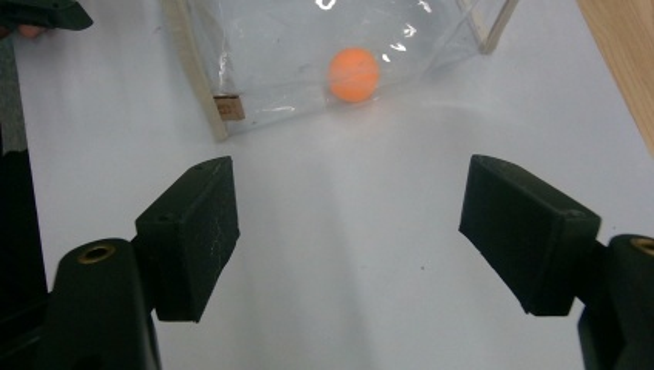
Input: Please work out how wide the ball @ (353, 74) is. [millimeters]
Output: 42 mm
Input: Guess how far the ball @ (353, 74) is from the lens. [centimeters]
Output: 28.9 cm
